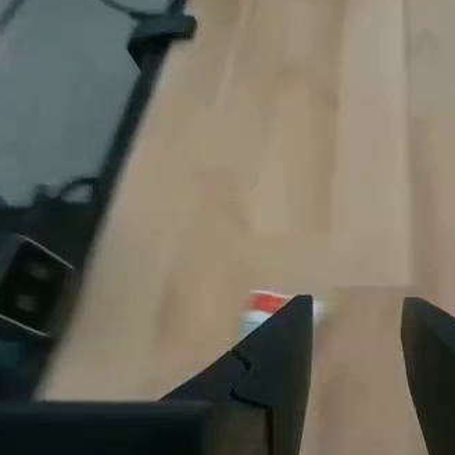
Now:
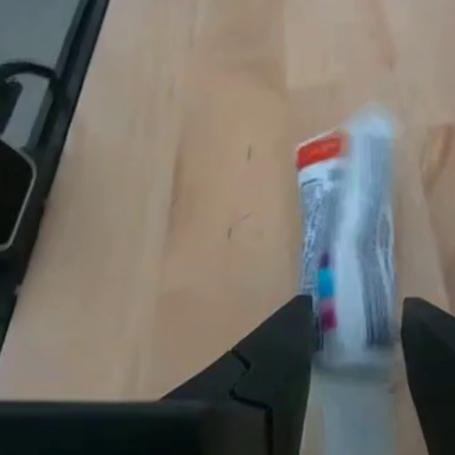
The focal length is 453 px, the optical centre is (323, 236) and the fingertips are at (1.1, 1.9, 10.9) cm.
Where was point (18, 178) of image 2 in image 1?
[63, 280]
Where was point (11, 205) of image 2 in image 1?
[55, 294]
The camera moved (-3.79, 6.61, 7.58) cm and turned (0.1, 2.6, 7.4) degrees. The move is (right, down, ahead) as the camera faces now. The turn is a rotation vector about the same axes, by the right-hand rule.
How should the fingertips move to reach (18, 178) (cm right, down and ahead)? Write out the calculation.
Same point in image 1: (63, 280)
Lens distortion: small
Corrected for the turn = (63, 280) rotated by (-0.1, -2.6, -7.4) degrees = (43, 317)
Shift in y = 317 - 178 = 139 px
Pixels from centre = 317 - 236 = 81 px
Depth = (focal length * move down - pixels from centre * move ahead) / shift = (453 * 6.61 - 81 * 7.58) / 139 = (2994.33 - 613.98) / 139 = 2380.35 / 139 = 17.1 cm
Right of the camera ≈ -11.7 cm
Down from the camera ≈ -2.2 cm
From the fingertips = (right, down, depth) - fingertips = (-11.7, -2.2, 17.1) - (1.1, 1.9, 10.9) = (-12.8, -4.1, 6.2) cm
Between the fingers? no
